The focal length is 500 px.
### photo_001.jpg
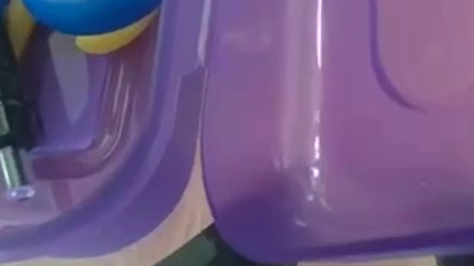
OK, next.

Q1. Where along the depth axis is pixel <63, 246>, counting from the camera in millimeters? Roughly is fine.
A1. 125 millimetres

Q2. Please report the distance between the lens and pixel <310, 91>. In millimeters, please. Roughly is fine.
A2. 126 millimetres

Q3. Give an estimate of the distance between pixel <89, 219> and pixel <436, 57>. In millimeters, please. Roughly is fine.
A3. 95 millimetres

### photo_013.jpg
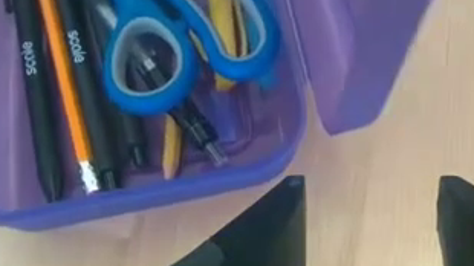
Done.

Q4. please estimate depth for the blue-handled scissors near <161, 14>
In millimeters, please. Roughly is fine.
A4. 205 millimetres

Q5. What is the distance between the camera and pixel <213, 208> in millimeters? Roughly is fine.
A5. 215 millimetres

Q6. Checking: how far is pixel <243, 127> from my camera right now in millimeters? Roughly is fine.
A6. 217 millimetres

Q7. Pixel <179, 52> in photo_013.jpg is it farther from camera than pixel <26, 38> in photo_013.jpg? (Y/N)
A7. N

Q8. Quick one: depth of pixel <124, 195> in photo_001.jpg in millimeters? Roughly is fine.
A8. 124 millimetres

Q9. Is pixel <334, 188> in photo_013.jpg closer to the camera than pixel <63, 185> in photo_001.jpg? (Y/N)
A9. N

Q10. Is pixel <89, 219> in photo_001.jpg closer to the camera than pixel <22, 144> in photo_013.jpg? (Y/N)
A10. Y

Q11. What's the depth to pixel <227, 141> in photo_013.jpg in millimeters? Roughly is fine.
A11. 215 millimetres

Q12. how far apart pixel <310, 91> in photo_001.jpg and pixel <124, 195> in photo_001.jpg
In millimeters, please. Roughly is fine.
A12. 52 millimetres

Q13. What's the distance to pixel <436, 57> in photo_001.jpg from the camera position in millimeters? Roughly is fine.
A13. 123 millimetres

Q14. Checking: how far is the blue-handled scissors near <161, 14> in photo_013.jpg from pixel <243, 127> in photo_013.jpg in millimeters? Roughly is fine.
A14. 57 millimetres

